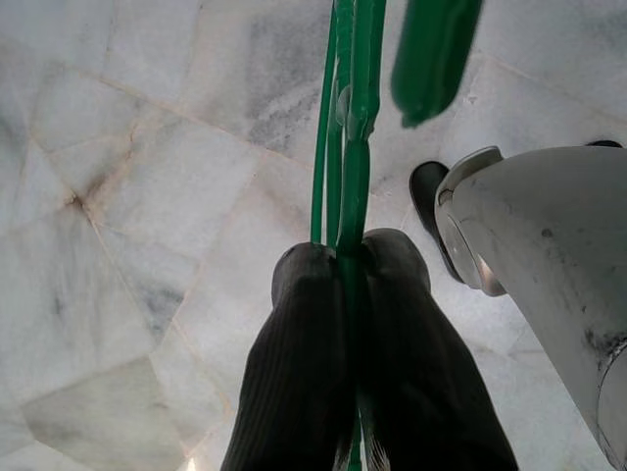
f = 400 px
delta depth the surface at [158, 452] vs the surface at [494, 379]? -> about 13.1 centimetres
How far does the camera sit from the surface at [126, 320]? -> about 73.6 centimetres
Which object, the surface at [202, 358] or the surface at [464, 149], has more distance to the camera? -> the surface at [202, 358]
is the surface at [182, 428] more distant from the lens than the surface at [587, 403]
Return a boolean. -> true
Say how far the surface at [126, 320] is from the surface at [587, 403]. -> about 76.2 centimetres
